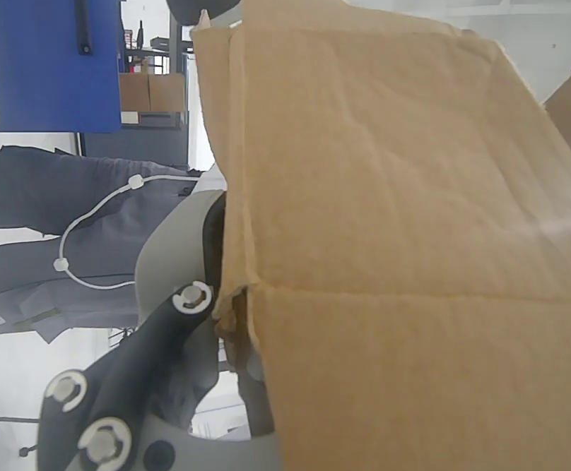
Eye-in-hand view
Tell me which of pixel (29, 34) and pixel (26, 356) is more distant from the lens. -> pixel (26, 356)
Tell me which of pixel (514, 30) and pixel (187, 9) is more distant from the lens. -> pixel (514, 30)
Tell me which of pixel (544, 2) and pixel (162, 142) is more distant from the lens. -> pixel (544, 2)
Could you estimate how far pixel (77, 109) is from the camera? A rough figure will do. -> approx. 0.5 m
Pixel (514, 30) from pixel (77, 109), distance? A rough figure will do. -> approx. 7.3 m
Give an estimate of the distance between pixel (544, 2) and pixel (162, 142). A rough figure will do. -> approx. 6.7 m
